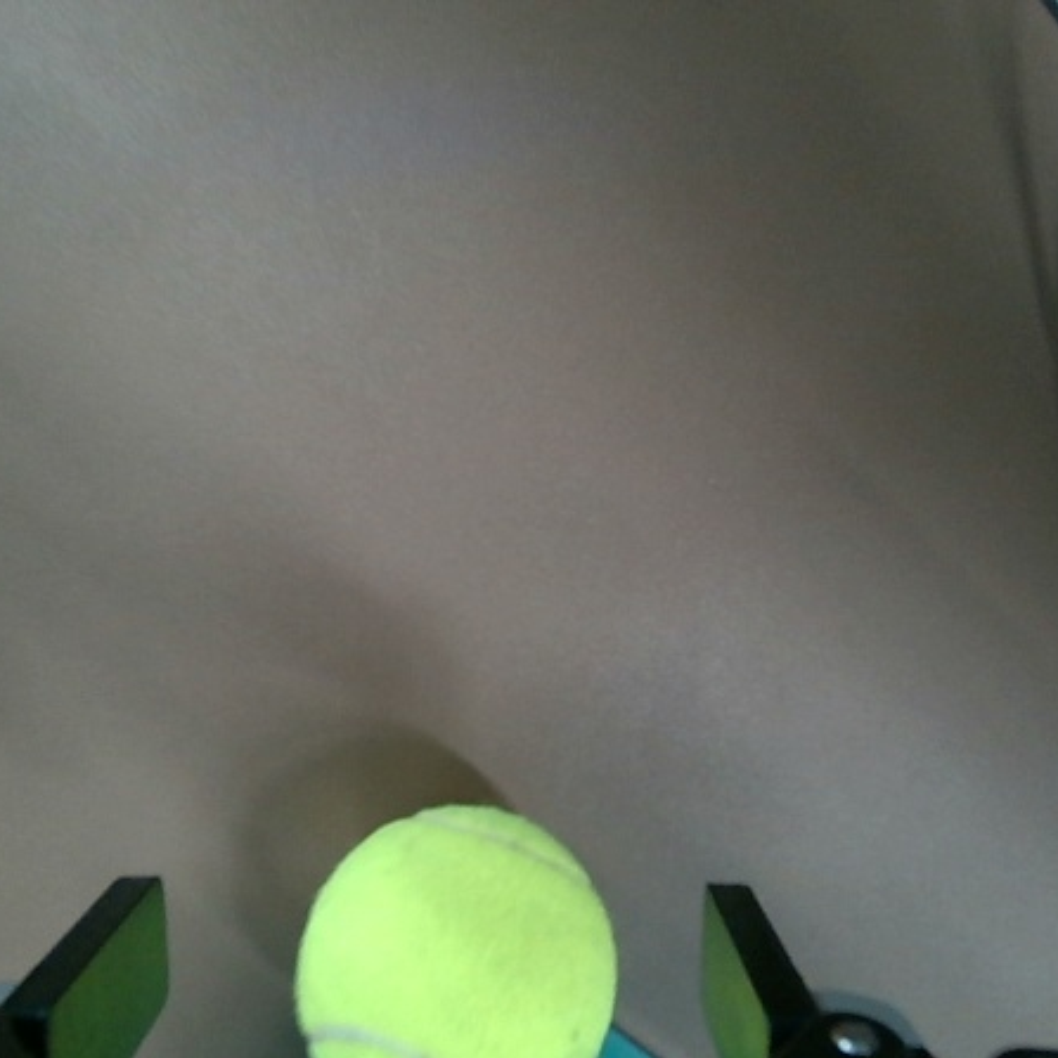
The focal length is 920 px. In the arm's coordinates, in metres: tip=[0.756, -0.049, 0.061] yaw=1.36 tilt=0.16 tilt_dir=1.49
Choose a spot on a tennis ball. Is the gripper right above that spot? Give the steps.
Tennis ball: pixel (457, 959)
Going straight down, the gripper lands at: (442, 905)
Offset right in the image: about 0.003 m
Offset up in the image: about -0.008 m
Image right, in the arm's axes = (cos(yaw), sin(yaw)) = (cos(1.36), sin(1.36)) = (0.209, 0.978)
Image up, in the arm's axes = (-sin(yaw), cos(yaw)) = (-0.978, 0.209)
Move = offset right * image right + offset up * image up = 0.003 * (0.209, 0.978) + (-0.008) * (-0.978, 0.209) = (0.008, 0.001) m
New position = tip + move = (0.756, -0.049) + (0.008, 0.001) = (0.764, -0.048) m
Distance to move = sqrt(0.008^2 + 0.001^2) = 0.008 m
Lined up (within 0.02 m)? 0.008 < 0.02, so yes
